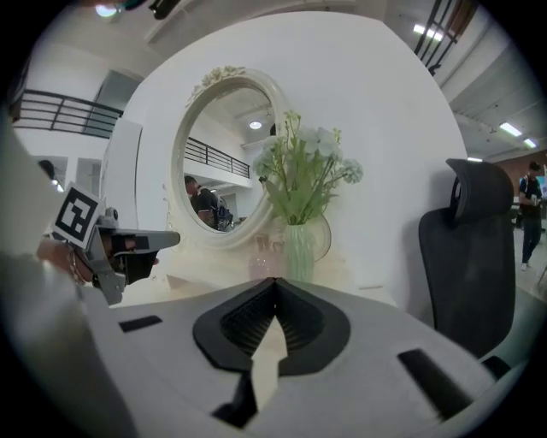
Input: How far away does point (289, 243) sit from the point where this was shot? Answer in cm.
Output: 21.1 cm
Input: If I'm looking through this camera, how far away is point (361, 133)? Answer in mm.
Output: 253 mm
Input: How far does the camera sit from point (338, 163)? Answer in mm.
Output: 186 mm
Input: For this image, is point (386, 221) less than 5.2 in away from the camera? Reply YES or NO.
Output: NO
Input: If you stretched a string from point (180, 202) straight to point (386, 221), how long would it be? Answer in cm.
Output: 68.3 cm
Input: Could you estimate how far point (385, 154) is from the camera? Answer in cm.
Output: 24.4 cm
